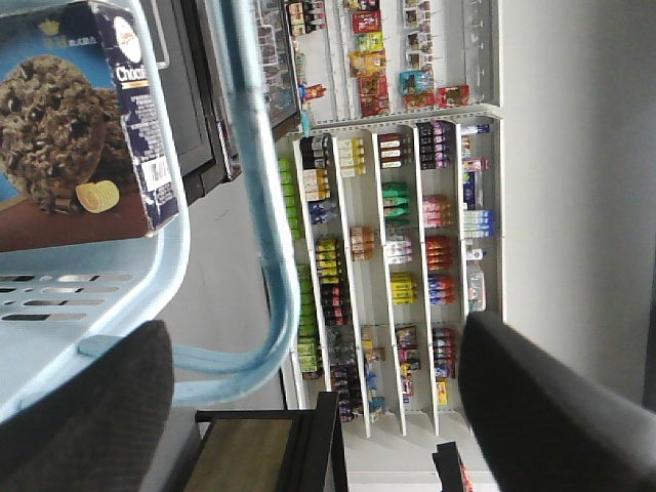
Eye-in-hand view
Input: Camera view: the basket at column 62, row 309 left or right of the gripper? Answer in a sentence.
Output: With the gripper as reference, the basket at column 62, row 309 sits to the left.
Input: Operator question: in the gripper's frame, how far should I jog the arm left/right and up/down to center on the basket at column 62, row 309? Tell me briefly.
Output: Go 12.7 cm left and 6.3 cm down.
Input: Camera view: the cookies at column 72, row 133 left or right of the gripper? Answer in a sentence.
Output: With the gripper as reference, the cookies at column 72, row 133 sit to the left.
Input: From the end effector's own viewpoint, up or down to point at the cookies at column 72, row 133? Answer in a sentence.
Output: Seen from the hand camera, aiming at the cookies at column 72, row 133 calls for a shift up.
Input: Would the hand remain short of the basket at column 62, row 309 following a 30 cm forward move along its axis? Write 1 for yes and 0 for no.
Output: 0
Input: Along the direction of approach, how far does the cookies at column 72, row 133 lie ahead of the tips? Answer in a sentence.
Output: Depth-wise, along the approach, the cookies at column 72, row 133 lie in front of the fingers by 16.6 cm.
